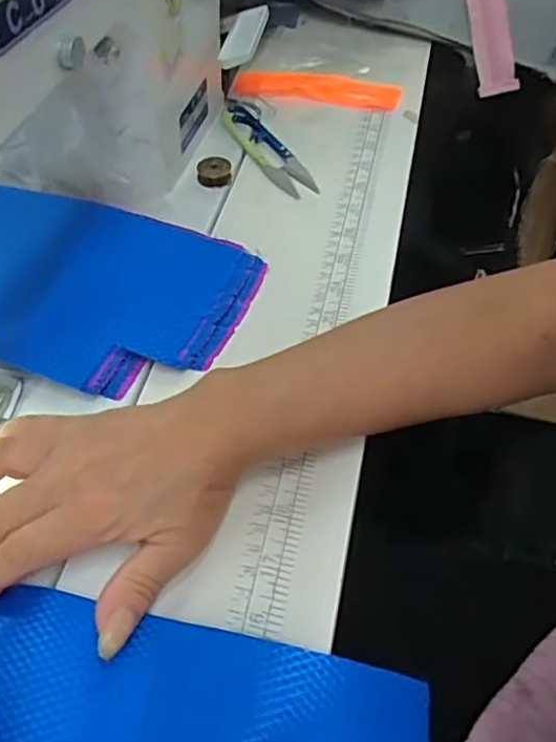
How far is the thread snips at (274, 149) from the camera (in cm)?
50.8
